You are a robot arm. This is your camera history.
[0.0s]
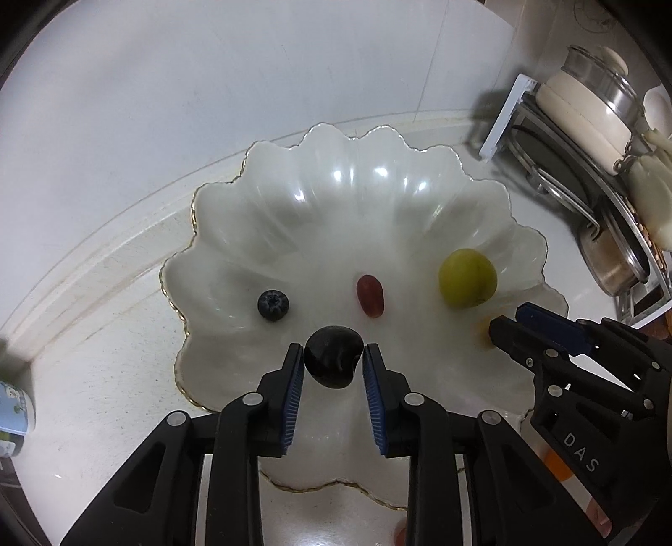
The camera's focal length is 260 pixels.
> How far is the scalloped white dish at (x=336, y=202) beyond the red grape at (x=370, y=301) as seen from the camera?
Roughly 4.1 cm
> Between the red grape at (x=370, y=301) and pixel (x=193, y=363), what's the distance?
Roughly 12.5 cm
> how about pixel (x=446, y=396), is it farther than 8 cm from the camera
Yes
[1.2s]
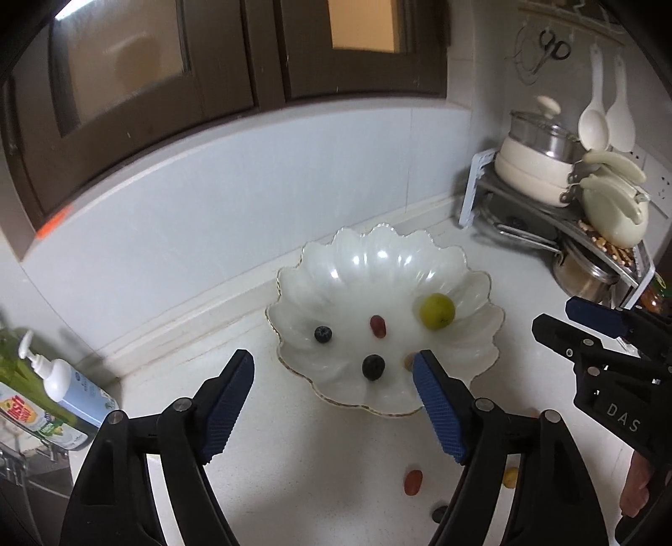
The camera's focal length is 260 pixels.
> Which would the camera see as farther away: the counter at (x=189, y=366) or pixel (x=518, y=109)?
Pixel (x=518, y=109)
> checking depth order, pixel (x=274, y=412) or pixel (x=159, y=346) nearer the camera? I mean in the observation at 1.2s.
Pixel (x=274, y=412)
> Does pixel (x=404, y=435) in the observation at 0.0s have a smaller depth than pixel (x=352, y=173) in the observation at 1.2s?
Yes
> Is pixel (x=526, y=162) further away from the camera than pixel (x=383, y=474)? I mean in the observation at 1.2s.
Yes
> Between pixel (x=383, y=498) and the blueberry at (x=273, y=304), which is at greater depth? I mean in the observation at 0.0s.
The blueberry at (x=273, y=304)
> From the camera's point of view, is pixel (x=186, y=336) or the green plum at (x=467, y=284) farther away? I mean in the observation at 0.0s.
The green plum at (x=467, y=284)
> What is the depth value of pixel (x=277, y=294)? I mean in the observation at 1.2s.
Roughly 38.4 cm
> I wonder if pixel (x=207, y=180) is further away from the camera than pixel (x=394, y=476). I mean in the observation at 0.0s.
Yes
